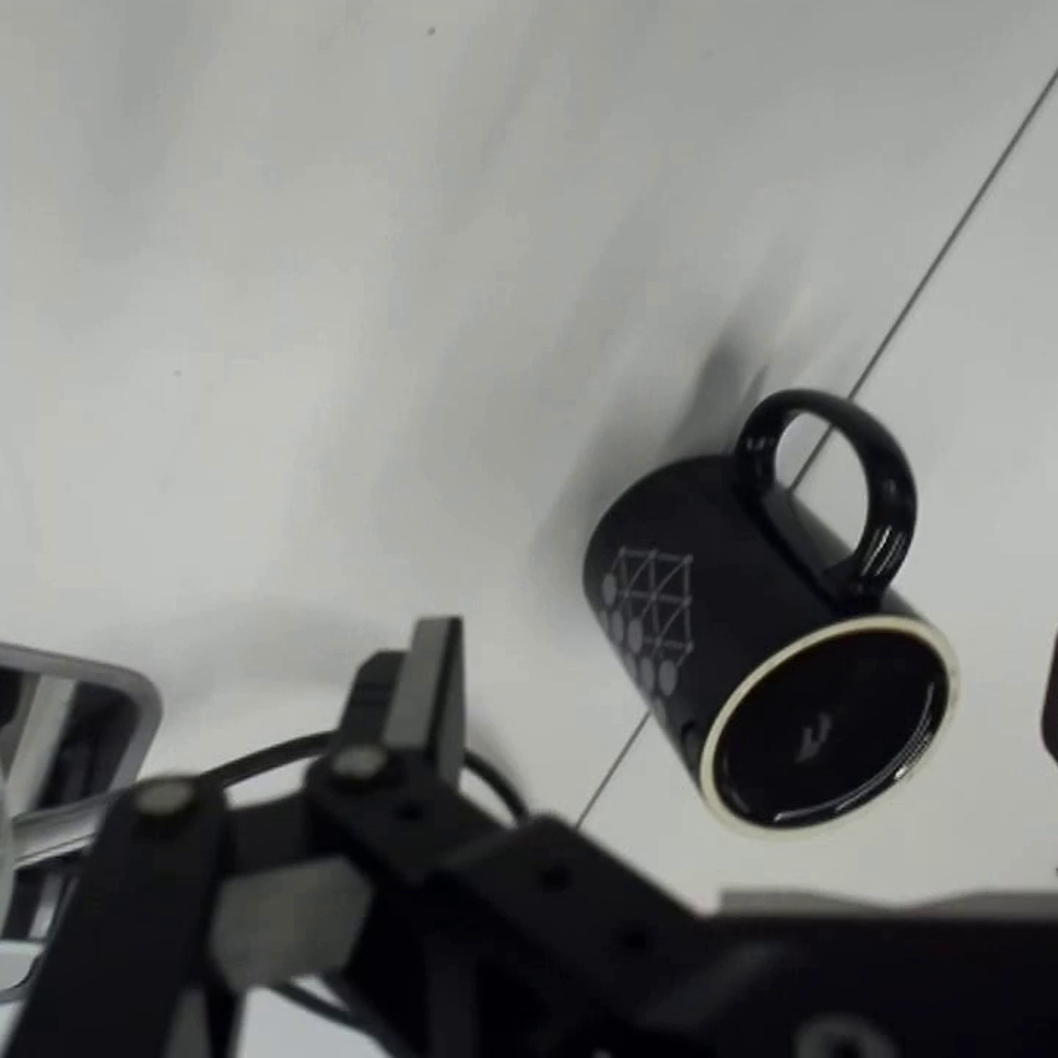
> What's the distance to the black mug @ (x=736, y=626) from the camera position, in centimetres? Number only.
29.7
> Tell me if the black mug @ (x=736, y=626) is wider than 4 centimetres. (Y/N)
Y
